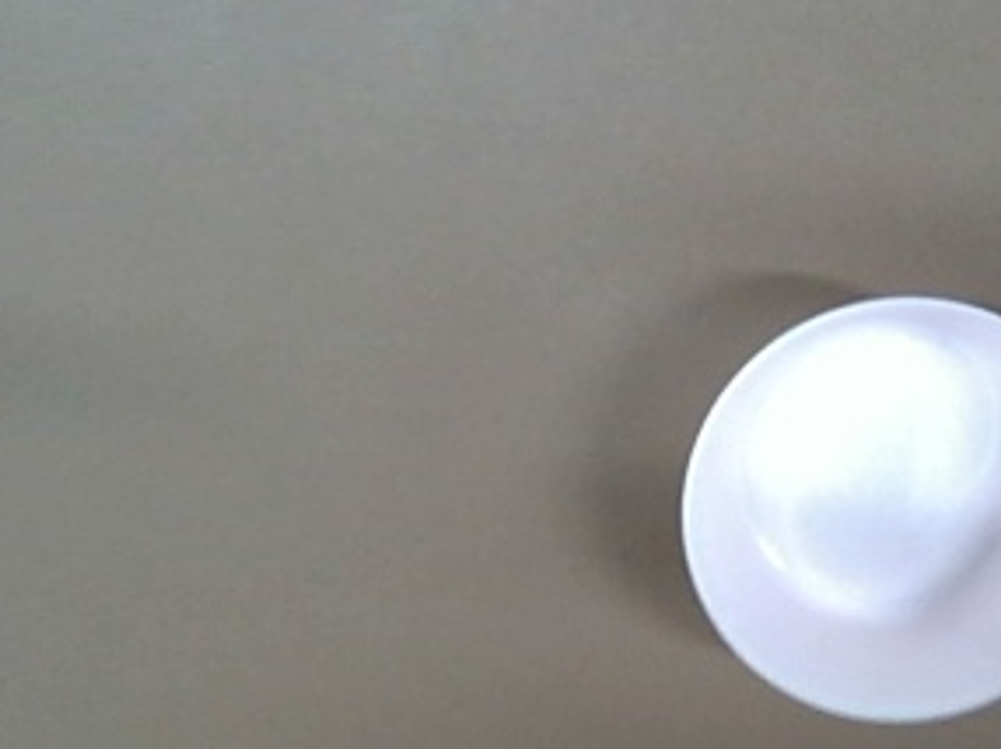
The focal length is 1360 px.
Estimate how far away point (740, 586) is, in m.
0.392
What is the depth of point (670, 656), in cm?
42.3
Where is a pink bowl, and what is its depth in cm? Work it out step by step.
Pixel: (904, 509)
Endpoints: (903, 299), (903, 722)
Apparent size = 722 − 299 = 423 px
Physical size ≈ 11.8 cm
Depth = focal length × physical size / apparent size = 1360 × 11.8 / 423 = 37.9 cm
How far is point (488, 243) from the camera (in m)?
0.397
